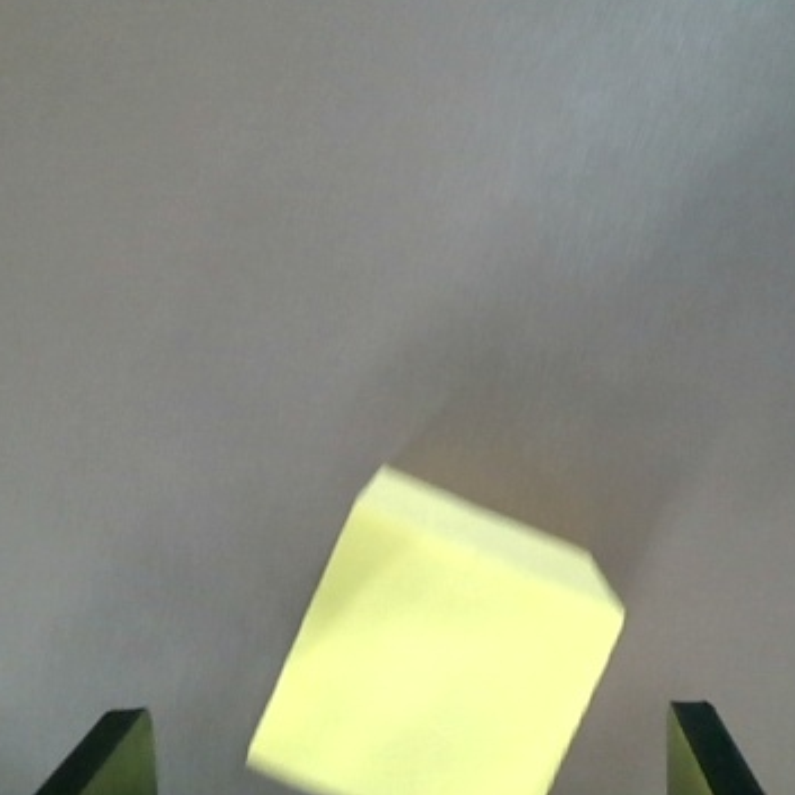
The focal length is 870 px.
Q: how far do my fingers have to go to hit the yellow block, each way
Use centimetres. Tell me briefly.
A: The move is 0.9 cm to the right, 1.0 cm up and 2.1 cm forward.
